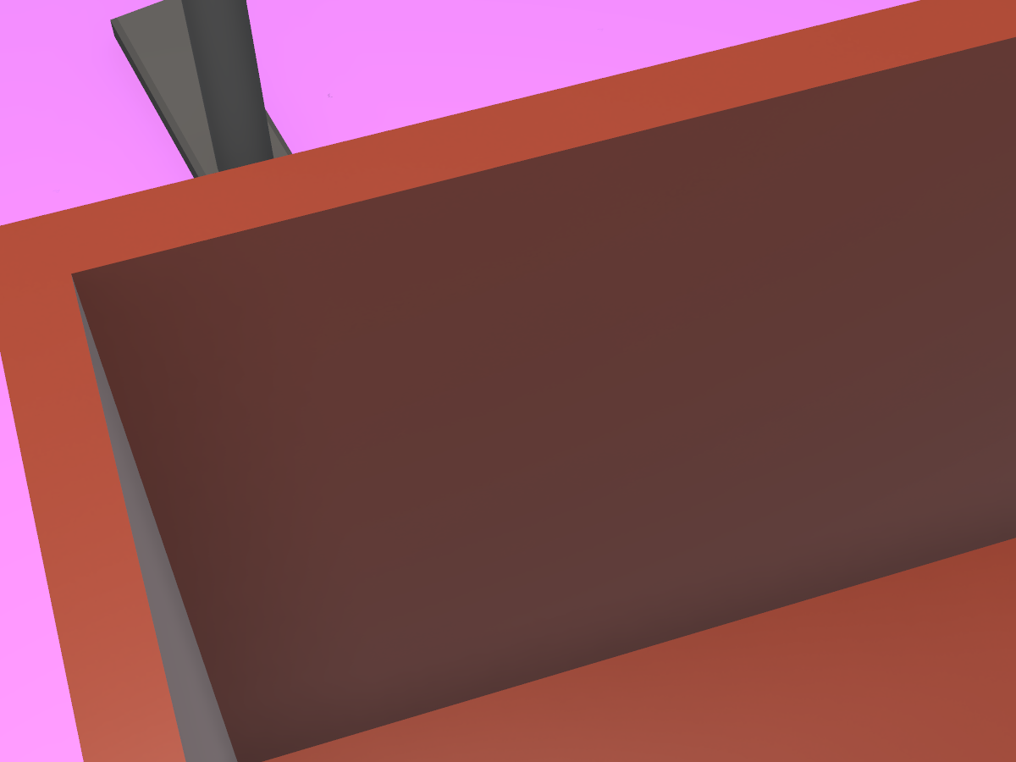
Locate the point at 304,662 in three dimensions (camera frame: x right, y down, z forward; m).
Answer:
(-0.049, 0.068, 0.453)

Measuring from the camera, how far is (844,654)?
0.508m

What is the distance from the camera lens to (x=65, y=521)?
28.4cm

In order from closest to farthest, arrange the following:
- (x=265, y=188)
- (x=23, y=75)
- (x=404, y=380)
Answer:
1. (x=265, y=188)
2. (x=404, y=380)
3. (x=23, y=75)

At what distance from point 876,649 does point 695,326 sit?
16.3 cm

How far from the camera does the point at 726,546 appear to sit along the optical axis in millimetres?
473

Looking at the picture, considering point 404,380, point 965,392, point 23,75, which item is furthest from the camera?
point 23,75

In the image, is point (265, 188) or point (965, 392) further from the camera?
point (965, 392)

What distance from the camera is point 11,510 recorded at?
0.538m

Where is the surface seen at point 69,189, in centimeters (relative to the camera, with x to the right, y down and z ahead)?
(-14.1, -6.2, 60.2)

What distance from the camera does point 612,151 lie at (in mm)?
328

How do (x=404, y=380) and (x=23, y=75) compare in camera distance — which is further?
(x=23, y=75)

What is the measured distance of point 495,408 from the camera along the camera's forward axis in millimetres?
385

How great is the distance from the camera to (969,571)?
521 millimetres

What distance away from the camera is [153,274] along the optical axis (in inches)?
12.46

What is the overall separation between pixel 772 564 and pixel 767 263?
0.139 meters

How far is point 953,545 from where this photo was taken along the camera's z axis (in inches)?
20.38

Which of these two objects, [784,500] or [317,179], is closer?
[317,179]

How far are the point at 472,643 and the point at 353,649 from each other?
0.034m

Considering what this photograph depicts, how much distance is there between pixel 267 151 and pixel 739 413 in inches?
8.72

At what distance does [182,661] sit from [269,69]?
335 mm

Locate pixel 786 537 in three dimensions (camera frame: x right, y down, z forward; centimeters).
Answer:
(7.1, 4.0, 47.9)

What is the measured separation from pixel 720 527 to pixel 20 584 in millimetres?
199
